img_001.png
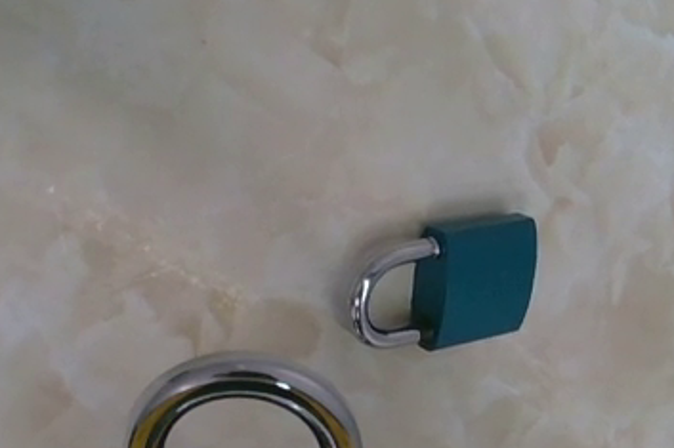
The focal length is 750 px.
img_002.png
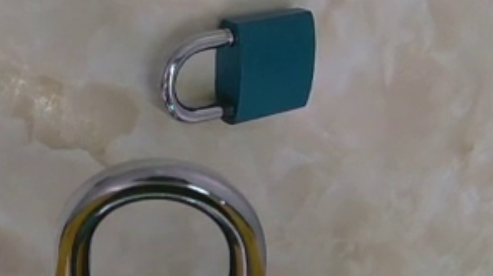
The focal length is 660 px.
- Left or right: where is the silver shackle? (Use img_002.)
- left
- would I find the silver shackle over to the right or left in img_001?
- left
